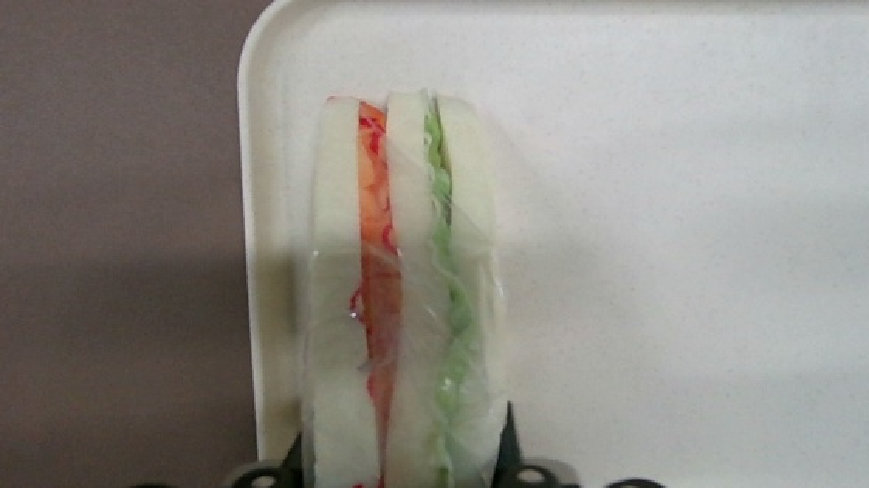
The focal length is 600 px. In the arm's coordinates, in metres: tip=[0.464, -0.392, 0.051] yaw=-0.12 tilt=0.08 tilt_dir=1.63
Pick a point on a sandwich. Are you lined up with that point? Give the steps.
Sandwich: pixel (403, 347)
Going straight down, the gripper lands at: (442, 423)
Gap right in the picture ≈ -0.005 m
Gap up in the picture ≈ 0.029 m
Picture right, in the arm's axes = (cos(yaw), sin(yaw)) = (cos(-0.12), sin(-0.12)) = (0.993, -0.120)
Picture up, in the arm's axes = (-sin(yaw), cos(yaw)) = (0.120, 0.993)
Move = gap right · picture right + gap up · picture up = -0.005 · (0.993, -0.120) + 0.029 · (0.120, 0.993) = (-0.001, 0.029) m
Goal = tip + move = (0.464, -0.392) + (-0.001, 0.029) = (0.463, -0.363) m
Distance to move = √((-0.001)² + 0.029²) = 0.029 m
Lined up (within 0.02 m)? 0.029 ≥ 0.02, so no
